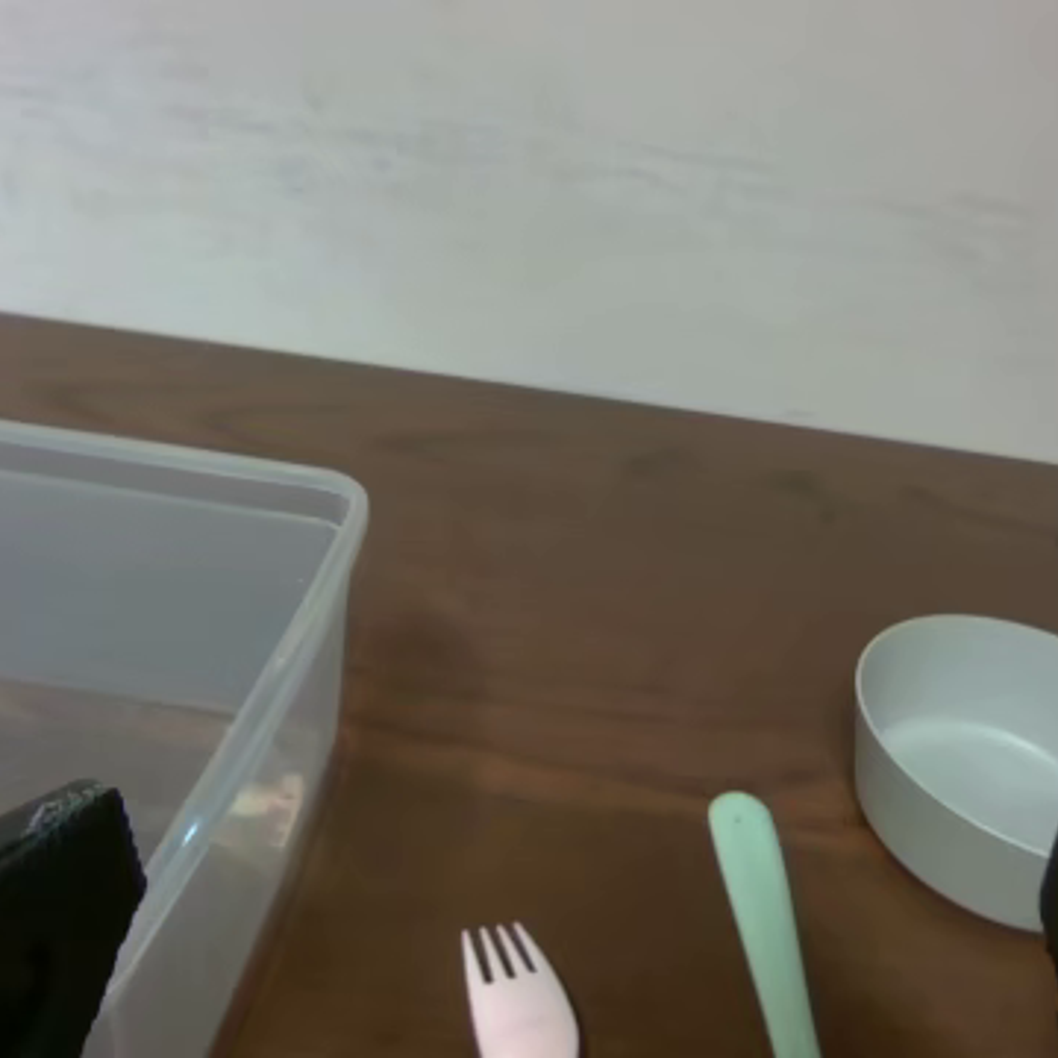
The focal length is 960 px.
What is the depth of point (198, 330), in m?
0.614
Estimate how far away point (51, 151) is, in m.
0.563
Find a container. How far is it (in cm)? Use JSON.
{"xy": [1012, 730], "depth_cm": 36.6}
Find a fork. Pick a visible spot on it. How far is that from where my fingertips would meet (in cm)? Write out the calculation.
Where the fingertips would meet: pixel (574, 876), depth ≈ 9.5 cm
Fork: pixel (515, 1003), depth ≈ 24.8 cm
Forward = object depth - fingertip depth = 24.8 - 9.5 = 15.3 cm
Right of the fingertips ≈ -1.6 cm
Down from the fingertips ≈ 9.0 cm
Distance = √(forward² + right² + down²) = √(15.3² + (-1.6)² + 9.0²) = 17.8 cm
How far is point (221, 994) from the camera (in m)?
0.247
